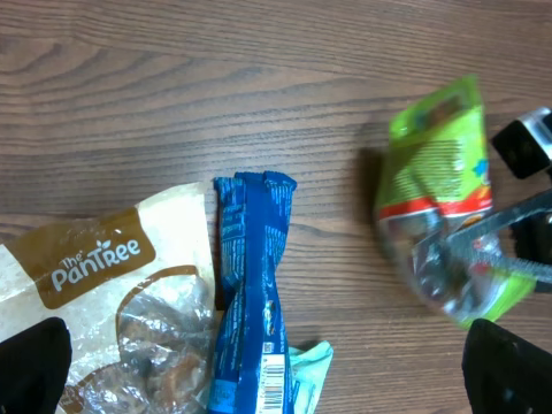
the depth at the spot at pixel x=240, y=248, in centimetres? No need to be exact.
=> Approx. 25 centimetres.
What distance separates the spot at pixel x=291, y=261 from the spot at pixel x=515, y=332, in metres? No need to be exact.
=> Approx. 0.23 metres.
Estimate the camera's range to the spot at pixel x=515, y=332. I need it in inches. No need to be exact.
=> Approx. 14 inches.
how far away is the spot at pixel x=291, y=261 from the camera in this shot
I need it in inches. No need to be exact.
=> Approx. 12 inches.
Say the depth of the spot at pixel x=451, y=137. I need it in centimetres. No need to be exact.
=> Approx. 24 centimetres.
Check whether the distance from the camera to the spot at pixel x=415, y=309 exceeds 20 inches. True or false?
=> False.
